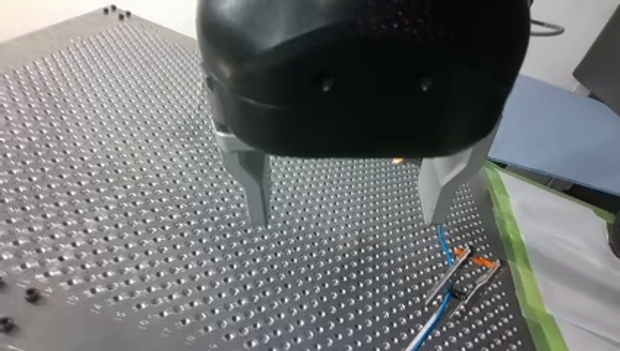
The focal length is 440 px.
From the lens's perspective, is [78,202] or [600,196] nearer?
[78,202]

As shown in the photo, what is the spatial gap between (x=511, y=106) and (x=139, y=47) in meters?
0.922

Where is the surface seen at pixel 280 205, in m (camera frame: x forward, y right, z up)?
(0.568, -0.045, -0.021)

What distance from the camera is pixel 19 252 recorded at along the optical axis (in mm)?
382

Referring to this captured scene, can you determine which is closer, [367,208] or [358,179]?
[367,208]

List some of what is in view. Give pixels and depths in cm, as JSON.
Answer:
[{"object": "thin post", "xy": [448, 277], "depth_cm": 33.4}]

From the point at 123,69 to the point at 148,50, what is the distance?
4.17 inches

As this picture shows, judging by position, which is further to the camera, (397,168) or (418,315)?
(397,168)

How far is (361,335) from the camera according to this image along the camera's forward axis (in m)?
0.443

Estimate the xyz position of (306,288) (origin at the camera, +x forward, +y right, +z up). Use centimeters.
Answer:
(46.8, -0.9, -10.5)

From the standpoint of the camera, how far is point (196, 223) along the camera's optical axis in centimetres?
48.6

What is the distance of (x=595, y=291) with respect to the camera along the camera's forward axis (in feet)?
2.272

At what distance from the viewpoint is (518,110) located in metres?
1.175

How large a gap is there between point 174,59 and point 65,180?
0.401 meters

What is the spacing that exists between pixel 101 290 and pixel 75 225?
0.082 m

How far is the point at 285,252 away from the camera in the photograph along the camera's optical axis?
0.504 m

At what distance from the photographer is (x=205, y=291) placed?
0.418 meters

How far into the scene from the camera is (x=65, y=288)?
370 millimetres
